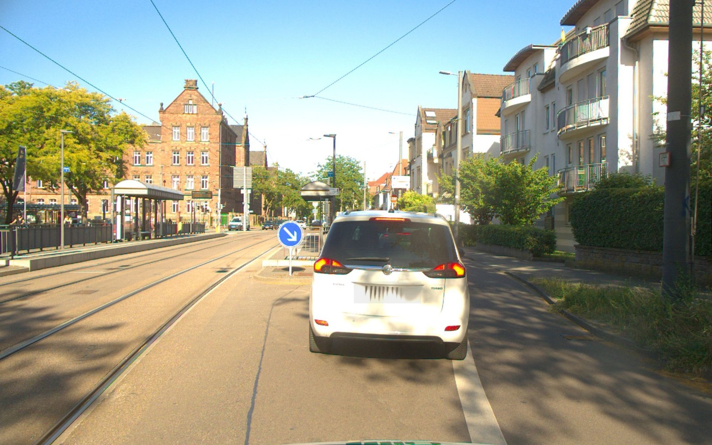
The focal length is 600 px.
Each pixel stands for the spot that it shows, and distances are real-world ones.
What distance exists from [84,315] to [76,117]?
54104mm

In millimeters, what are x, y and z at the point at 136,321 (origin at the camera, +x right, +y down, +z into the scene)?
(-3432, 1486, 9120)

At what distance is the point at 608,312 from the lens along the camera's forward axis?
32.2ft

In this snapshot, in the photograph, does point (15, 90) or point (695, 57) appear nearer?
point (695, 57)

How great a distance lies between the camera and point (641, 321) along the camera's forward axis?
7856 mm

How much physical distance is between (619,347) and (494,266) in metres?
13.5

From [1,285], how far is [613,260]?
15.9m

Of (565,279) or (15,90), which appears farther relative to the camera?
(15,90)

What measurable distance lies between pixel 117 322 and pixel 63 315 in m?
1.26

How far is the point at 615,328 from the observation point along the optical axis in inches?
343

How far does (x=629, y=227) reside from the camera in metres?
16.0

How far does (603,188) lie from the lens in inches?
698

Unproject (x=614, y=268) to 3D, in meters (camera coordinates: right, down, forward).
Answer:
(7.13, 1.33, 16.93)

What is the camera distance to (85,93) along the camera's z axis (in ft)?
183

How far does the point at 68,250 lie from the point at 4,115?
3532 cm

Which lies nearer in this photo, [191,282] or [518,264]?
[191,282]

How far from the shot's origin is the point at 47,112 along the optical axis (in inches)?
2017

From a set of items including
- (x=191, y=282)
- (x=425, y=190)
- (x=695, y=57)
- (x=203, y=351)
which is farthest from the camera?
(x=425, y=190)

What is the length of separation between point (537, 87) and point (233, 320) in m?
29.5

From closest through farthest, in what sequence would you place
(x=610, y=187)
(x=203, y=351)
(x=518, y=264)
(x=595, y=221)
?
(x=203, y=351)
(x=595, y=221)
(x=610, y=187)
(x=518, y=264)

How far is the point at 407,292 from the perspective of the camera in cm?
626

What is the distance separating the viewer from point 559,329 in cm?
906

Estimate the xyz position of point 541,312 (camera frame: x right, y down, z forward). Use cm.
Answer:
(325, 161, 1079)
